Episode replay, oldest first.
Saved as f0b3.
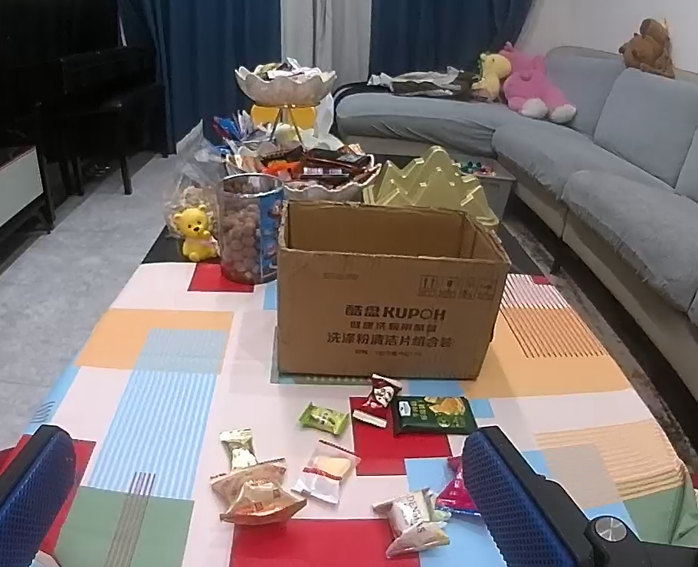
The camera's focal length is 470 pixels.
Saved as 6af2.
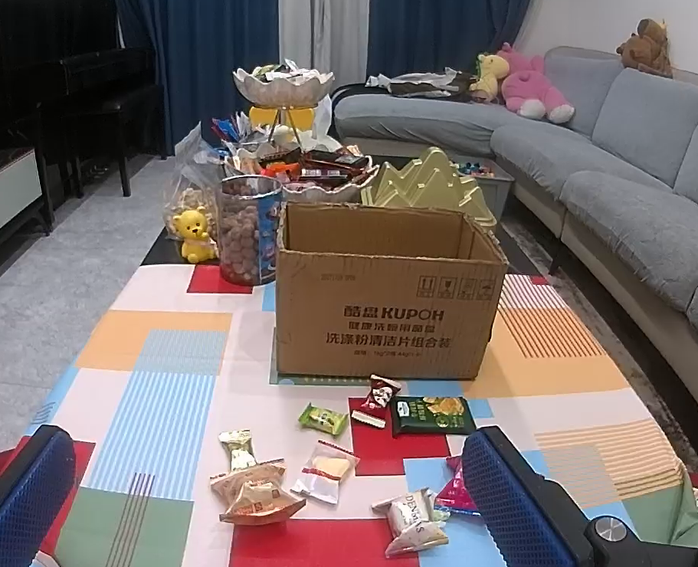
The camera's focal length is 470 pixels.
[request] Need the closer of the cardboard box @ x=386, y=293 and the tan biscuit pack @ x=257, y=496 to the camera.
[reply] the tan biscuit pack
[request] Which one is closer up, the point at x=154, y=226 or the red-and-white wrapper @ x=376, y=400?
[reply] the red-and-white wrapper @ x=376, y=400
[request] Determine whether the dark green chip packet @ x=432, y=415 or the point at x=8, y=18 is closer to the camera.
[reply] the dark green chip packet @ x=432, y=415
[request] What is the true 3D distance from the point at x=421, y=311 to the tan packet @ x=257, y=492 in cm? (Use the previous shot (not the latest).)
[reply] 24.3 cm
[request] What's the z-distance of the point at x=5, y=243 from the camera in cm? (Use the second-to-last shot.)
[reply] 152.0 cm
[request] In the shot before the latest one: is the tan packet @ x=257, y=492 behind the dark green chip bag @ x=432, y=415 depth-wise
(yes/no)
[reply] no
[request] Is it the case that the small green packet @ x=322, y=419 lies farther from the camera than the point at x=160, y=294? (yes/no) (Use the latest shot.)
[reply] no
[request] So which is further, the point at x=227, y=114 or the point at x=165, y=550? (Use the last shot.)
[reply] the point at x=227, y=114
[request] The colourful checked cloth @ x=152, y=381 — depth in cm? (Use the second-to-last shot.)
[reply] 49.0 cm
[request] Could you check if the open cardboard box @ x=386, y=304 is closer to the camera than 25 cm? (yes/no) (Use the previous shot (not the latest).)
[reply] no
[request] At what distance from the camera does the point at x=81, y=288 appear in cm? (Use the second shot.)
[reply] 138.7 cm
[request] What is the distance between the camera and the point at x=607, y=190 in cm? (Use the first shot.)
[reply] 131.6 cm
